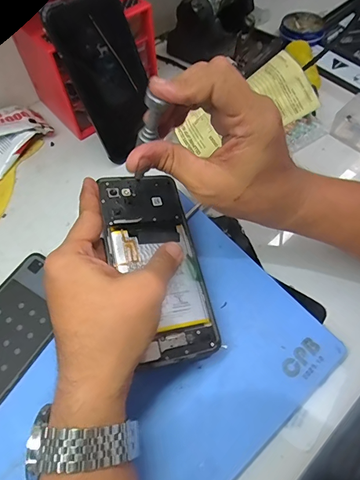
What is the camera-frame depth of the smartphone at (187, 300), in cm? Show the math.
Edges: (128, 177), (181, 360)
Physical size parallel to the image plane ≈ 15.9 cm
Size in pixels = √((181 - 128)² + (360 - 177)²) = 191 px
Focal length ≈ 370 px
Distance from the camera = focal length × physical size / size in pixels = 370 × 15.9 / 191 = 30.8 cm
